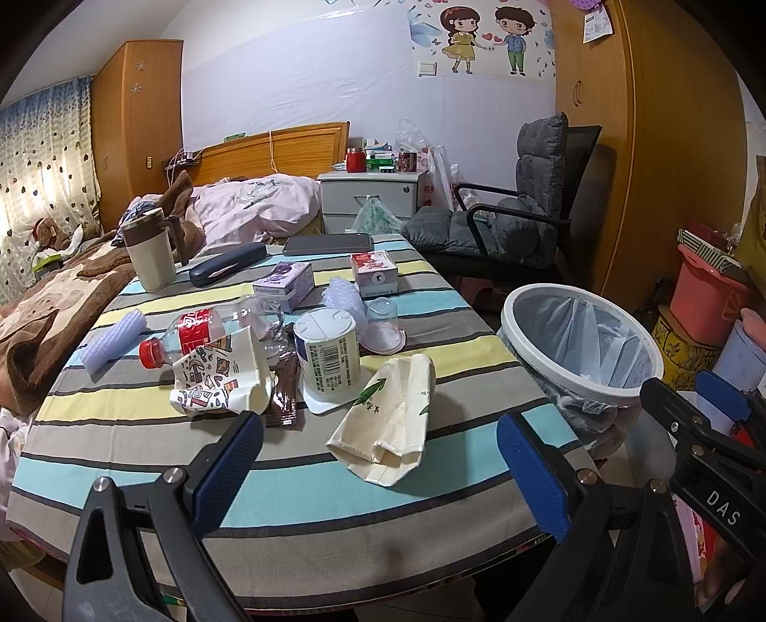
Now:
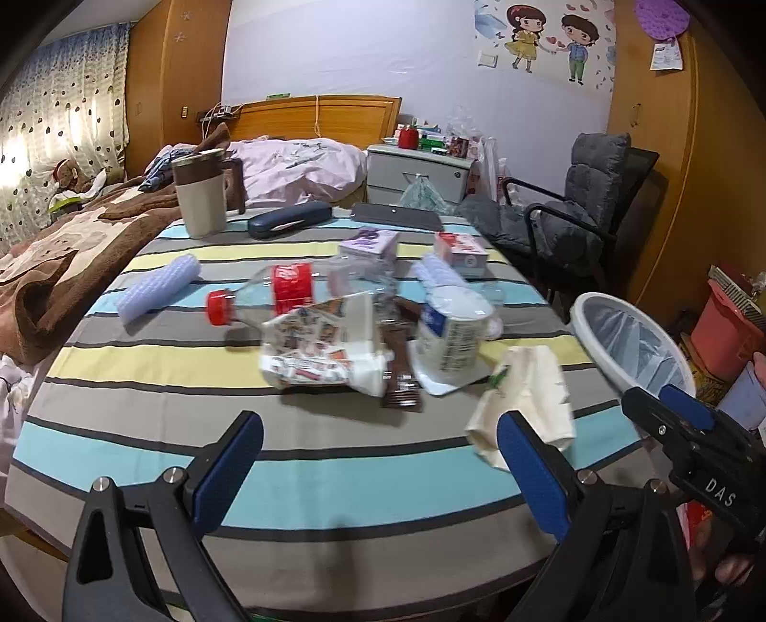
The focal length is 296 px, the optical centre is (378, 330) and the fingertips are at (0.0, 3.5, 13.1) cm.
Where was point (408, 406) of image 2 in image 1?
[288, 425]
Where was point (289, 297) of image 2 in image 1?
[191, 340]
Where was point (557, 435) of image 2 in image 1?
[409, 448]
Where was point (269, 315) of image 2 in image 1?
[179, 356]
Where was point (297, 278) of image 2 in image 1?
[195, 323]
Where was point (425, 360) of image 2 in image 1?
[307, 382]
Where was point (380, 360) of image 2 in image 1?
[268, 386]
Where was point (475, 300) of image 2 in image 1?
[341, 320]
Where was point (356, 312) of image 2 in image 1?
[241, 346]
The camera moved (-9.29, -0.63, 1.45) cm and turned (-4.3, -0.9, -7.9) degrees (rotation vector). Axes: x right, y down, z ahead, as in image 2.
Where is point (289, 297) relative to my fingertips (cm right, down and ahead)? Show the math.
Match in image 1: (191, 340)
Lens distortion: too large to triangulate
Depth ≈ 20.6 cm
Right of the camera ≈ -6.4 cm
Down from the camera ≈ -2.4 cm
From the fingertips = (right, down, depth) - fingertips = (-6.4, -2.4, 20.6) - (0.0, 3.5, 13.1) = (-6.4, -5.9, 7.5) cm
Is that point where the fingertips would close? no
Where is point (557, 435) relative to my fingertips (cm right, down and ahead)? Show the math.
Match in image 1: (409, 448)
Lens distortion: too large to triangulate
Depth ≈ 14.0 cm
Right of the camera ≈ 10.3 cm
Down from the camera ≈ 6.1 cm
From the fingertips = (right, down, depth) - fingertips = (10.3, 6.1, 14.0) - (0.0, 3.5, 13.1) = (10.3, 2.6, 0.9) cm
Is that point where the fingertips would close? no
